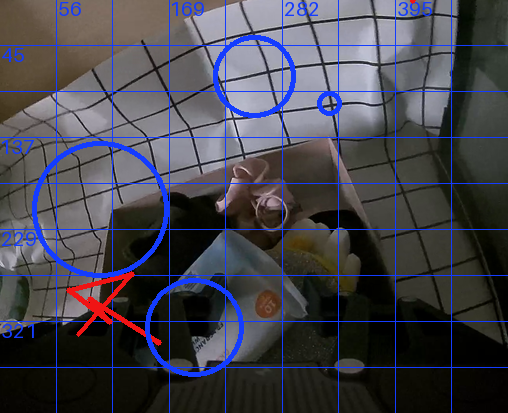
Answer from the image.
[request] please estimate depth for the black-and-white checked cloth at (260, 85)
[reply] The black-and-white checked cloth at (260, 85) sits about 24.4 cm away.
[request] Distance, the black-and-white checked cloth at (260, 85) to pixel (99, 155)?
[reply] Close to 18.6 cm.
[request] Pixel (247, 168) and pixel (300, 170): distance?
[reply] It's about 4.5 cm.
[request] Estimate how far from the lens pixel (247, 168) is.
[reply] The camera is 22.3 cm from pixel (247, 168).
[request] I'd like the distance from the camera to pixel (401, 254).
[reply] I'd estimate 21.4 cm.
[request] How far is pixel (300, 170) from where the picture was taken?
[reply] Its depth is about 23.4 cm.
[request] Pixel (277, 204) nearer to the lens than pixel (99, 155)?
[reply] Yes.
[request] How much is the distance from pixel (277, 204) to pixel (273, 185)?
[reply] It comes to 1.4 cm.
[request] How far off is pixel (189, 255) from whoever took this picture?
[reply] That's 19.8 cm.
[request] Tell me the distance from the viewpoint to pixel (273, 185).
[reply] I'd say 21.8 cm.
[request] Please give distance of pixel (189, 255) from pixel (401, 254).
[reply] Just about 16.5 cm.
